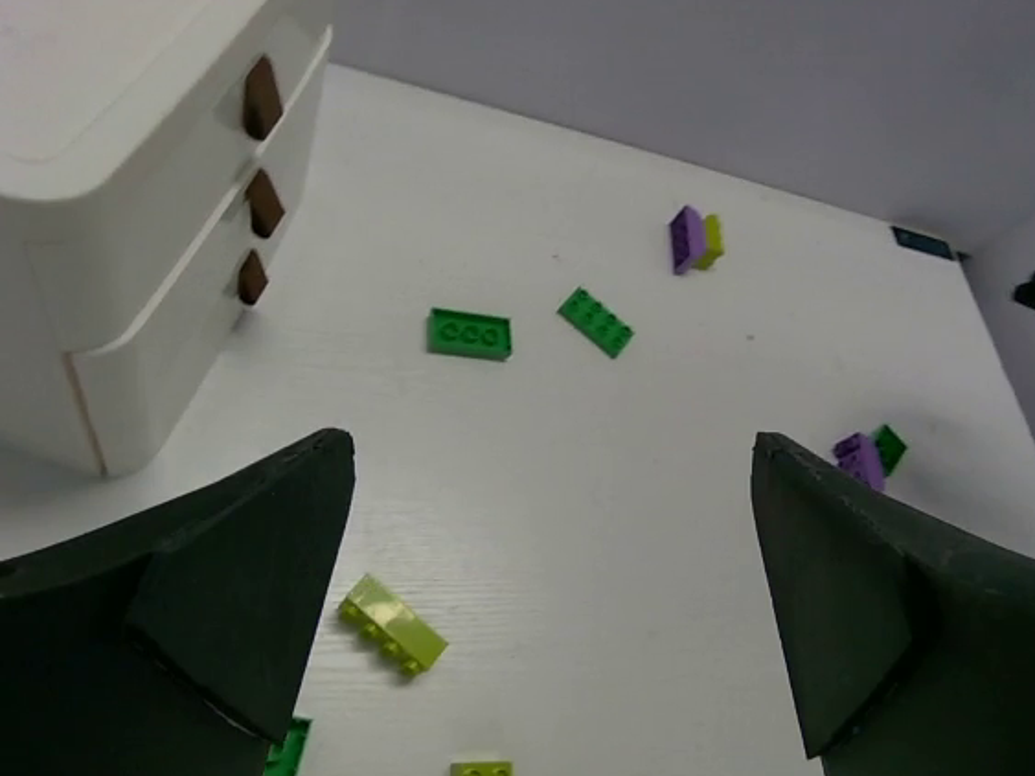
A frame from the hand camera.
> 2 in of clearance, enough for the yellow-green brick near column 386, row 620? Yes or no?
Yes.
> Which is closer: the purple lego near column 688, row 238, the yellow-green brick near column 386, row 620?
The yellow-green brick.
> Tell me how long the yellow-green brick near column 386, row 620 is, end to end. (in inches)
2.5 in.
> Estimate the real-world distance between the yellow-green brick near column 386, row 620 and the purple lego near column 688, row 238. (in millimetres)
441 mm.
